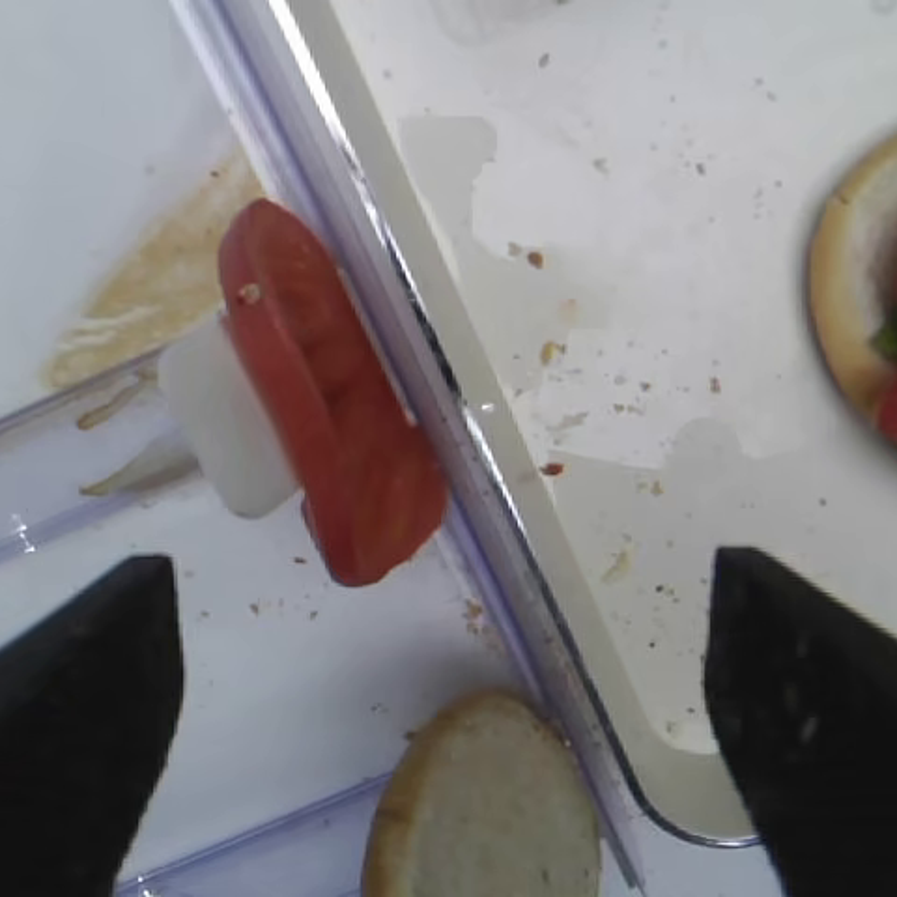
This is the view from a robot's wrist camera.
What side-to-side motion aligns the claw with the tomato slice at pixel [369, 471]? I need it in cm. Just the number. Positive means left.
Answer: 1.5
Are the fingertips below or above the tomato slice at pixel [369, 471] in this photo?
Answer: Below.
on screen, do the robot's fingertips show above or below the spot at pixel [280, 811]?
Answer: Above.
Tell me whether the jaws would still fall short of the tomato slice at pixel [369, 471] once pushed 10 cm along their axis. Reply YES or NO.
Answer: NO.
